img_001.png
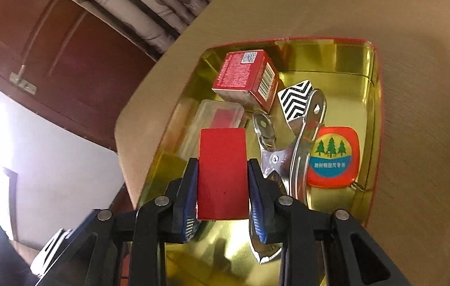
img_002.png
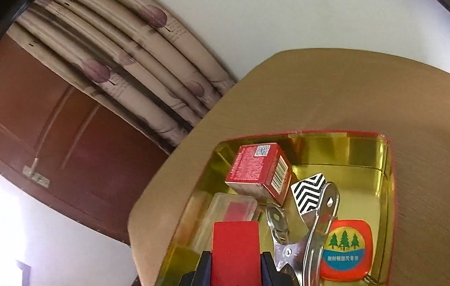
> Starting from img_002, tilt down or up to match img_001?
down
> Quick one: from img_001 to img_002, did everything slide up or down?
down
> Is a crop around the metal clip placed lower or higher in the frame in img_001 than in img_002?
higher
